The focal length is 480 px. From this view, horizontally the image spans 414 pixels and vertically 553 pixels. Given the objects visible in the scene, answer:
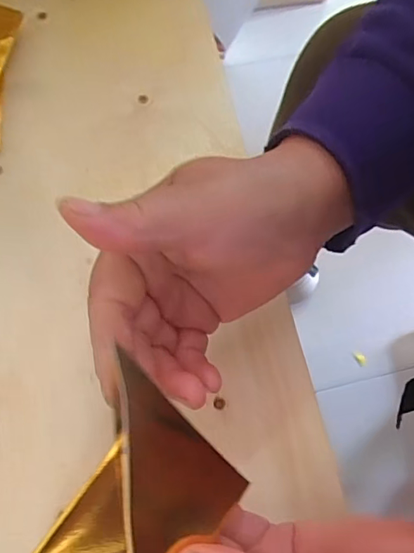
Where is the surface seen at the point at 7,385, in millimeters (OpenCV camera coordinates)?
(-118, 66, 274)

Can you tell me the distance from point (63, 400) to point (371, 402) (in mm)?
545

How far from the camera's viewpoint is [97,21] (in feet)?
1.304

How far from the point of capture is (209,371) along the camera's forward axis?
0.216 meters

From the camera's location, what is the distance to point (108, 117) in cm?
35.6

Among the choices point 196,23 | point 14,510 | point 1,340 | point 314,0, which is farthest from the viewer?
point 314,0

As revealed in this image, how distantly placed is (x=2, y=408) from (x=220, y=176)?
184mm

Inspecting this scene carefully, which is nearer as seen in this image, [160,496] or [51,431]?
[160,496]

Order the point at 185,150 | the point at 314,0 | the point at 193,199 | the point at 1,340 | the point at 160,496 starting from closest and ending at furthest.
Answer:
the point at 160,496, the point at 193,199, the point at 1,340, the point at 185,150, the point at 314,0

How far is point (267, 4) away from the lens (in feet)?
3.334

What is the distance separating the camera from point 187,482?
15.7 centimetres

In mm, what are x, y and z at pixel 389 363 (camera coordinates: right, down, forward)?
(280, 139, 716)

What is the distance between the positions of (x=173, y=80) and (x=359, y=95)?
177 mm

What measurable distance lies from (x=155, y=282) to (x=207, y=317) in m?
0.045

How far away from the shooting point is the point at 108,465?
0.146 metres

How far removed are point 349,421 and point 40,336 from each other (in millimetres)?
528

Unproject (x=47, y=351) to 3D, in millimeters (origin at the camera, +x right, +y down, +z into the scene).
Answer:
(-97, 48, 287)

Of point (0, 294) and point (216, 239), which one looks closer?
point (216, 239)

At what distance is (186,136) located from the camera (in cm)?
35.5

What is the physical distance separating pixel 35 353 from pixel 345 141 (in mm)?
204

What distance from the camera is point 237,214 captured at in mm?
189

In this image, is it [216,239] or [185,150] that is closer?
[216,239]

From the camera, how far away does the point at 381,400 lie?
68.8 centimetres
